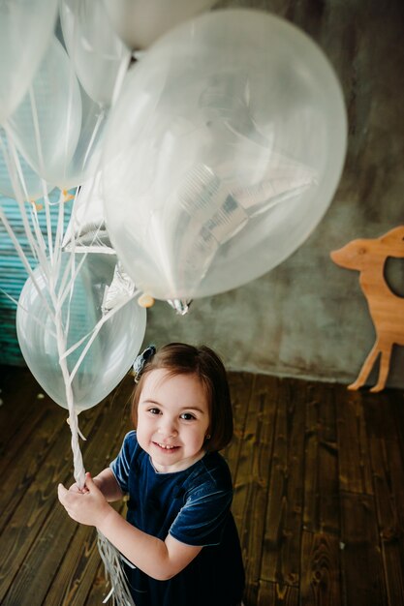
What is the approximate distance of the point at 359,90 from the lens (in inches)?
84.5

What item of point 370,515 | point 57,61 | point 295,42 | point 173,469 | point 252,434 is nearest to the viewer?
point 295,42

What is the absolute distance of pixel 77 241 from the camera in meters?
1.09

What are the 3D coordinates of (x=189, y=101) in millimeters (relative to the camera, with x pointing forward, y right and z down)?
(716, -16, -253)

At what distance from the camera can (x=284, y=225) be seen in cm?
79

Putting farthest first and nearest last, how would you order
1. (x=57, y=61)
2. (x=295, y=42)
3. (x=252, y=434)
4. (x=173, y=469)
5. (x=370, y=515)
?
(x=252, y=434), (x=370, y=515), (x=173, y=469), (x=57, y=61), (x=295, y=42)

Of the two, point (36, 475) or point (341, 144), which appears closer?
point (341, 144)

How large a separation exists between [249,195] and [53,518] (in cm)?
159

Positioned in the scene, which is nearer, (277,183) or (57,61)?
(277,183)

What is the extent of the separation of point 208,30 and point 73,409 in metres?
0.70

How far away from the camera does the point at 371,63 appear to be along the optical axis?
2.10 m

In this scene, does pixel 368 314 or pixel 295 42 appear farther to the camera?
pixel 368 314

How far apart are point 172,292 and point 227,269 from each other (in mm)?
87

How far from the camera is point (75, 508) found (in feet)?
3.34

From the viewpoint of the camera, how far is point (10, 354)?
2.78 metres

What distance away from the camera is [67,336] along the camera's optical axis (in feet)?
3.84

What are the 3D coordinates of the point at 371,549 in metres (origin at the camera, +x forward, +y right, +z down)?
(1.87, 0.55, 0.80)

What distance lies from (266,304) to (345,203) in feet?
1.85

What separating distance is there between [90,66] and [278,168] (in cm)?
38

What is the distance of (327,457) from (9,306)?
1.57 meters

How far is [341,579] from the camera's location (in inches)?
69.7

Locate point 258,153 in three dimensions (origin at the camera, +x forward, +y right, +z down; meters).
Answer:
(0.73, 0.07, -0.19)

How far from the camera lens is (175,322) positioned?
2682 mm
